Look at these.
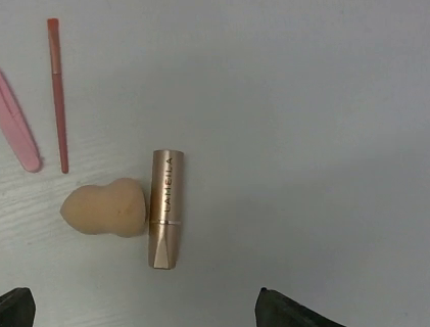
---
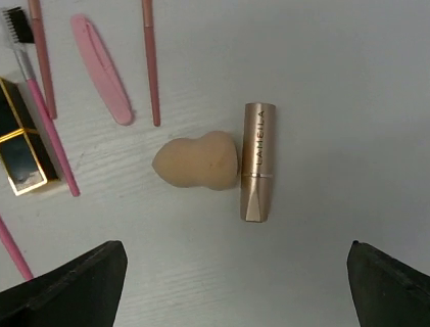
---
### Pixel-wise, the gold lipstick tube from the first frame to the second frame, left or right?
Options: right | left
right

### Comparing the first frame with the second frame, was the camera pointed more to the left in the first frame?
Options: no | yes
no

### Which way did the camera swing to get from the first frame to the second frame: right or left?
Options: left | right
left

